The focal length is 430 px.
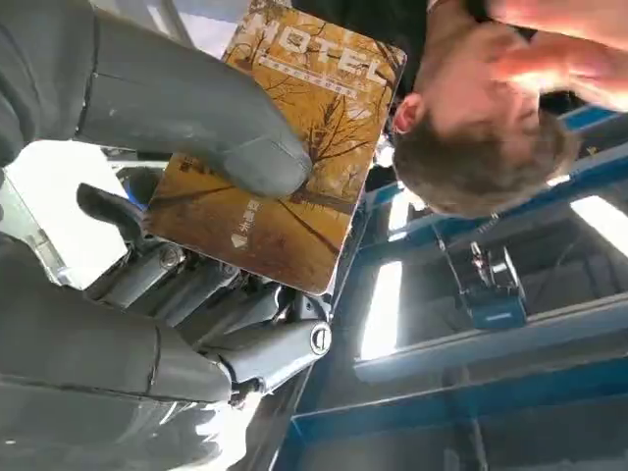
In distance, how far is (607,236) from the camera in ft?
8.966

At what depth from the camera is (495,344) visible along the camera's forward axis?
7.558ft

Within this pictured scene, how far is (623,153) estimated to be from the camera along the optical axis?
356.0cm

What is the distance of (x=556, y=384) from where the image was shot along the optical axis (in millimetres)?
2081

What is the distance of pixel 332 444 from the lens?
254.2cm

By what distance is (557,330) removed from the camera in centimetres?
222.5

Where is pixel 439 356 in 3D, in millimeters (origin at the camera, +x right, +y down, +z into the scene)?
(697, 681, 2403)

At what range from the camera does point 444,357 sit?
7.870ft

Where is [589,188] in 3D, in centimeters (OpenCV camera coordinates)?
(236.5, -40.1, 374.2)

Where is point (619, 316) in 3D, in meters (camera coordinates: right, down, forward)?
(1.513, 0.403, 2.153)

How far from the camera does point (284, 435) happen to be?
248.1 centimetres

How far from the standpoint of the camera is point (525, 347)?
2.284 metres
